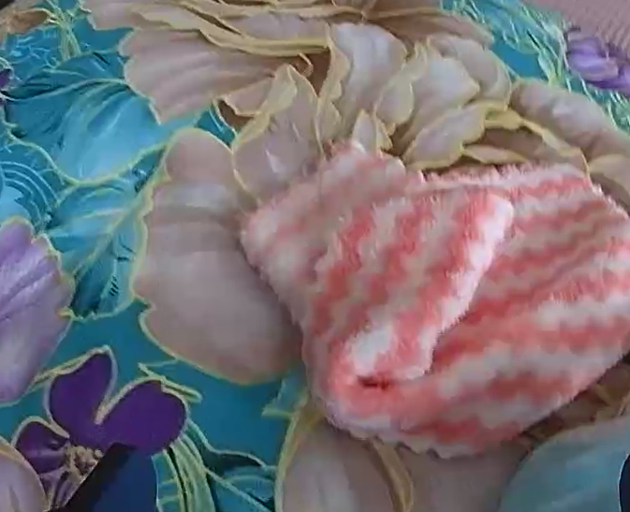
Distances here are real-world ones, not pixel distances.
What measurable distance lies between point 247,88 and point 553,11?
0.24 m

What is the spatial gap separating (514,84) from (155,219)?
8.02 inches

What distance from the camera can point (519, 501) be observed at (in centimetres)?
15.7

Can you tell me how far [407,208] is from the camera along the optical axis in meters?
0.20

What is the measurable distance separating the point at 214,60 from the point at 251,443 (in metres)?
0.19

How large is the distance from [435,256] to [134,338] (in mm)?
113

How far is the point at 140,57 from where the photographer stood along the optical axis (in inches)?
11.04

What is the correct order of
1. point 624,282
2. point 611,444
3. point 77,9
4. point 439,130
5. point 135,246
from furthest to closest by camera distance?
point 77,9, point 439,130, point 135,246, point 624,282, point 611,444

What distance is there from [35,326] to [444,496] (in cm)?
16.7

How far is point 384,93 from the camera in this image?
11.03 inches

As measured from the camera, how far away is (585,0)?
0.38 metres

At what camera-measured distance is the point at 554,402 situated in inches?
7.20

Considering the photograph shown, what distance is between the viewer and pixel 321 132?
10.30 inches

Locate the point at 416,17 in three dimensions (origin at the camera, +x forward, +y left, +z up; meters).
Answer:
(0.324, -0.058, 0.145)

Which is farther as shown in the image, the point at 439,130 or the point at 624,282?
the point at 439,130

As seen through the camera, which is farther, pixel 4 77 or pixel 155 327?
pixel 4 77

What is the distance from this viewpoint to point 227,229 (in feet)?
0.76

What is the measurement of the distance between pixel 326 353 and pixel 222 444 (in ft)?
0.17

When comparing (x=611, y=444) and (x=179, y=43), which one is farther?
(x=179, y=43)

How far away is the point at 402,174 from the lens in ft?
0.78

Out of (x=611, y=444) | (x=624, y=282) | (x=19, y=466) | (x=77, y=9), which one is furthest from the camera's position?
(x=77, y=9)

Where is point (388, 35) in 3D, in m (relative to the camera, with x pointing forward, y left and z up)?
(0.309, -0.039, 0.126)

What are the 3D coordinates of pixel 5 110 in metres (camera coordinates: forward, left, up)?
(0.261, 0.162, 0.076)
